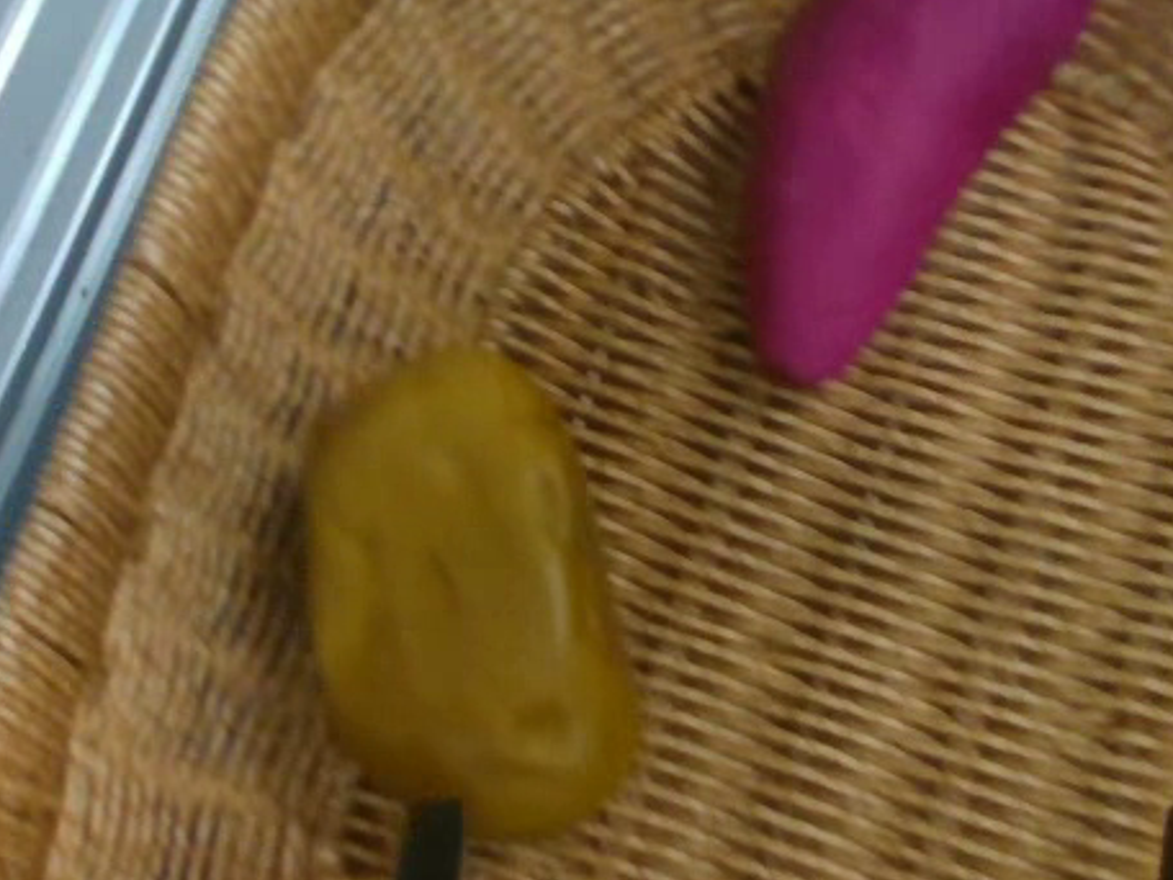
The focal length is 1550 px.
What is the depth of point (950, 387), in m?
0.321
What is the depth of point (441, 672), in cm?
27.5
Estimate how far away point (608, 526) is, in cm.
32.6
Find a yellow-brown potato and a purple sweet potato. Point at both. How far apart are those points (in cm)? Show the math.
Yellow-brown potato: pixel (479, 685), depth ≈ 27.4 cm
Purple sweet potato: pixel (919, 52), depth ≈ 29.4 cm
Gap across the image ≈ 14.3 cm
Depth gap = 29.4 − 27.4 = 2.0 cm
Total distance = √(gap across the image² + depth gap²) = √(14.3² + 2.0²) = 14.4 cm
